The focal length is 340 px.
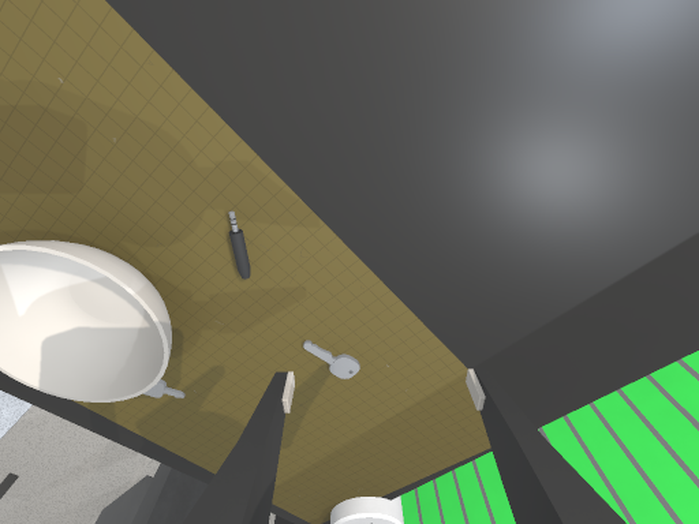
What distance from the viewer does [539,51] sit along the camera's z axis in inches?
7.01

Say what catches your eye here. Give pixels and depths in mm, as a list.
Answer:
- plug [239, 249]: 225 mm
- bowl [79, 322]: 258 mm
- key [337, 363]: 284 mm

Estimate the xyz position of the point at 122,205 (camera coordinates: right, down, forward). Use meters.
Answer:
(-0.148, -0.037, 0.218)

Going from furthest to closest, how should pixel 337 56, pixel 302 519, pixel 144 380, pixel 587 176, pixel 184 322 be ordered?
pixel 302 519 → pixel 184 322 → pixel 144 380 → pixel 587 176 → pixel 337 56

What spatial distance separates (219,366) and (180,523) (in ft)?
3.73

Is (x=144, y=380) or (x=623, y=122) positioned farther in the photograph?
(x=144, y=380)

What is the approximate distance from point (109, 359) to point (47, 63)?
0.656ft

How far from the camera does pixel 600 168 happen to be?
0.21 metres

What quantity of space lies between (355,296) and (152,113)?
0.17 meters

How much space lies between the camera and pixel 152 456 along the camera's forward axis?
0.35 meters

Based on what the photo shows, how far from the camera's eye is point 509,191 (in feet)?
0.71

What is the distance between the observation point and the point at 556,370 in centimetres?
29.6

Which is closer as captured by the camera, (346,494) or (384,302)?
(384,302)

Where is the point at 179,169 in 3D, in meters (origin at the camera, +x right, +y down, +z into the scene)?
(-0.105, -0.057, 0.207)

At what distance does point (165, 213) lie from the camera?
0.726 feet

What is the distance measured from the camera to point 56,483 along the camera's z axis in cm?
199.8

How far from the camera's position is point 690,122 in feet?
0.64

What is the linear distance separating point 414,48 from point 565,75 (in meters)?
0.09
